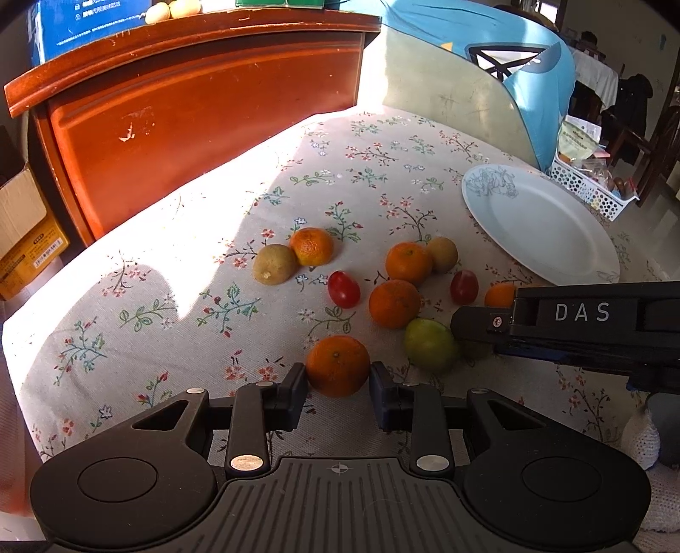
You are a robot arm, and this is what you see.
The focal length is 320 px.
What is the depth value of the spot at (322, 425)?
Roughly 15.5 cm.

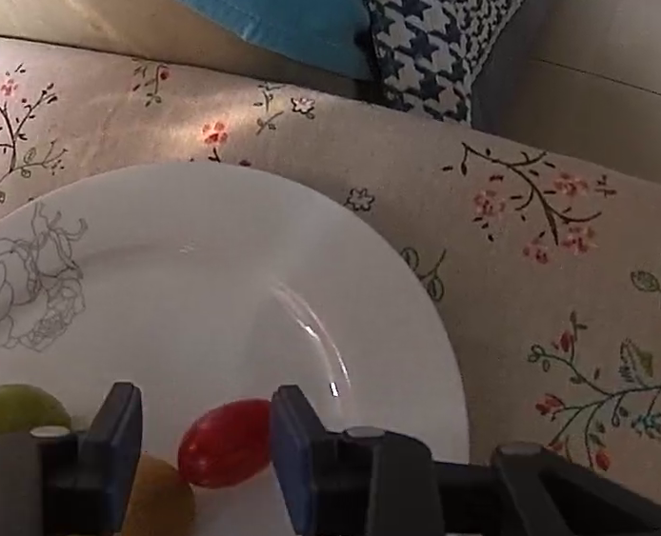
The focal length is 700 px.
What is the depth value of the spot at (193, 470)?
Roughly 17.6 cm.

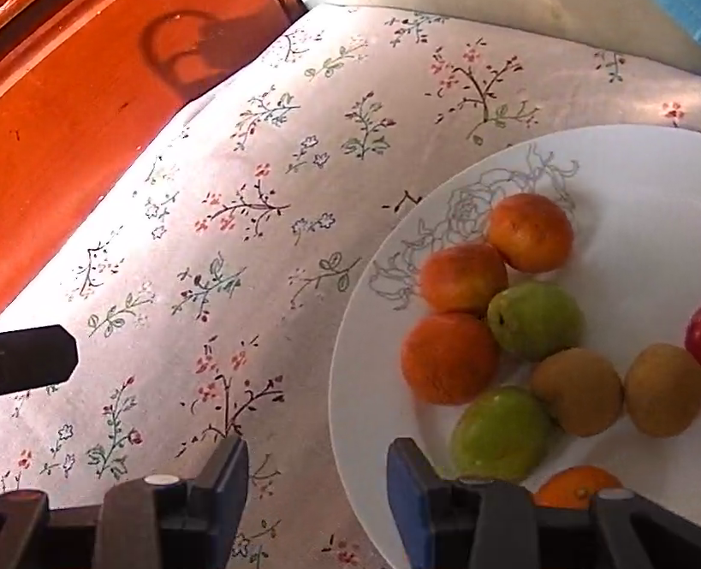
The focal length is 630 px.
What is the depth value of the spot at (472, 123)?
Roughly 30.8 cm.

